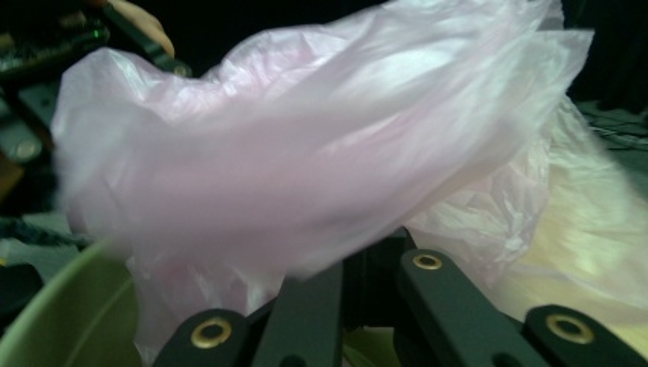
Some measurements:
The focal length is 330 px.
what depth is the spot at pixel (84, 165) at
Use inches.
That's 4.0 in.
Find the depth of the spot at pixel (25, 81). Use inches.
Looks like 5.1 in.
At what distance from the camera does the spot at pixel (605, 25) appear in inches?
About 59.5 in.
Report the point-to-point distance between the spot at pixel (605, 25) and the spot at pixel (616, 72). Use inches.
13.6 in or so.
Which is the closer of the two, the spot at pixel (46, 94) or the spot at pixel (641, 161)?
The spot at pixel (46, 94) is closer to the camera.
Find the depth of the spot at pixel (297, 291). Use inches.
Its depth is about 2.5 in.
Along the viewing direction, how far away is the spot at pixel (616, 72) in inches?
It's 67.6 in away.
